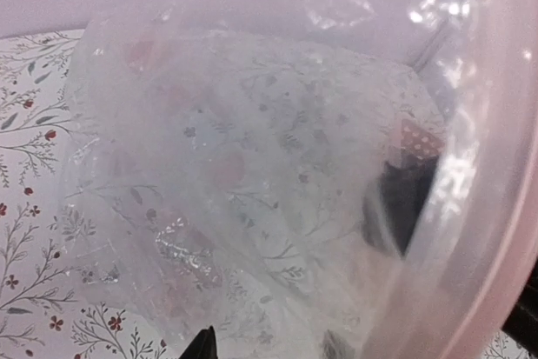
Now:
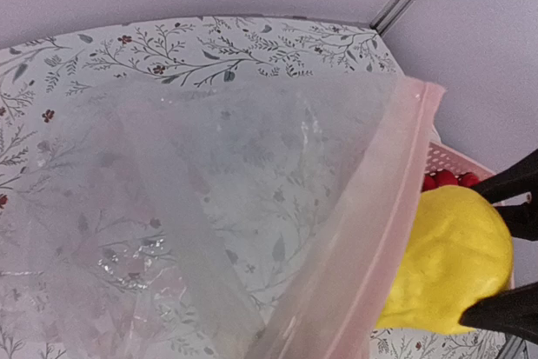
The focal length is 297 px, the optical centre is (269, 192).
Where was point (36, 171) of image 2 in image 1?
[88, 118]
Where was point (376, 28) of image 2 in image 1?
[414, 65]
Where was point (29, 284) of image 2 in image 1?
[50, 204]
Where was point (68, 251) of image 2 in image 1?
[96, 184]
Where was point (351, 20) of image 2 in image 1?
[389, 57]
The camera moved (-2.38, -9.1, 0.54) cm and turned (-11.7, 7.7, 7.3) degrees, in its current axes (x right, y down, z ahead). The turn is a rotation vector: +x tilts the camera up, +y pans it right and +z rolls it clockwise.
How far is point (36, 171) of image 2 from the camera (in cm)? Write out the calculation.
Match in image 1: (88, 118)
Lens distortion: too large to triangulate
Estimated depth ≈ 24.2 cm
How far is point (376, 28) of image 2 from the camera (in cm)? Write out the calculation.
Match in image 1: (414, 65)
Lens distortion: too large to triangulate
Estimated depth ≈ 56.8 cm
